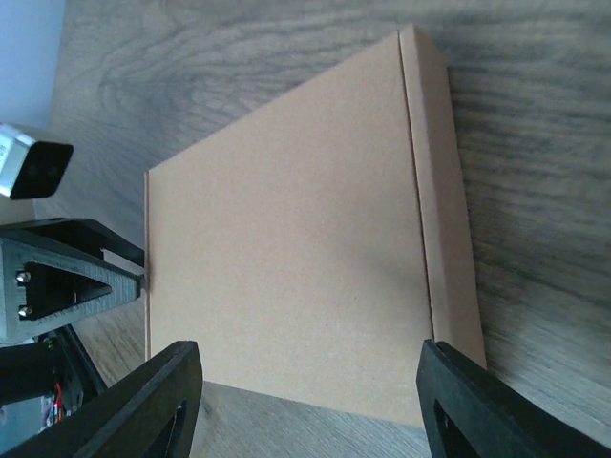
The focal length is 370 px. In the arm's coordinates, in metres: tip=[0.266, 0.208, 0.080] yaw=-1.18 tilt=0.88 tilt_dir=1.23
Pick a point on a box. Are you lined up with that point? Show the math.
Box: pixel (308, 240)
Where the gripper would land if lowered straight down: (385, 342)
Error right in the image ≈ -0.033 m
Error up in the image ≈ 0.035 m
Image right, in the arm's axes = (cos(yaw), sin(yaw)) = (cos(-1.18), sin(-1.18)) = (0.381, -0.925)
Image up, in the arm's axes = (-sin(yaw), cos(yaw)) = (0.925, 0.381)
Move = error right * image right + error up * image up = -0.033 * (0.381, -0.925) + 0.035 * (0.925, 0.381) = (0.020, 0.044) m
Goal = tip + move = (0.266, 0.208) + (0.020, 0.044) = (0.286, 0.252) m
Distance to move = sqrt(0.020^2 + 0.044^2) = 0.048 m
Lined up (within 0.02 m)? 0.048 >= 0.02, so no
